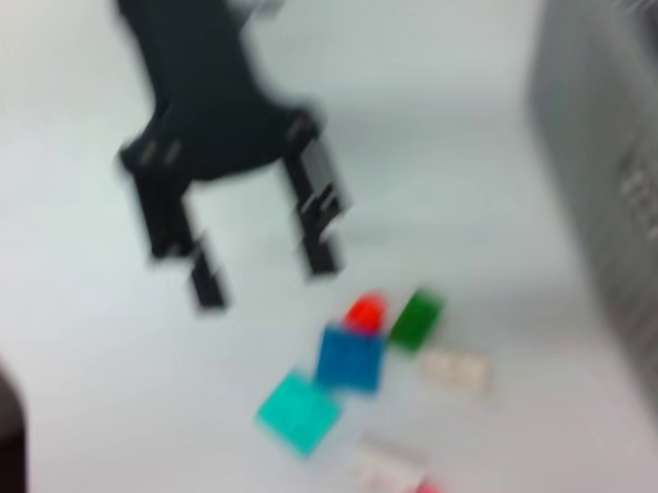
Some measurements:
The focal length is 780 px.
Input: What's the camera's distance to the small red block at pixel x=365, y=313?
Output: Roughly 39.5cm.
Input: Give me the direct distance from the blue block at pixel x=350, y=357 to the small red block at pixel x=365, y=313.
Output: Around 2.4cm, point to point.
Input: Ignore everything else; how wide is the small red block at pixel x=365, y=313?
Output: I'd put it at 1.8cm.
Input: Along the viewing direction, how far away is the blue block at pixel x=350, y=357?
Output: Depth: 38.4cm.
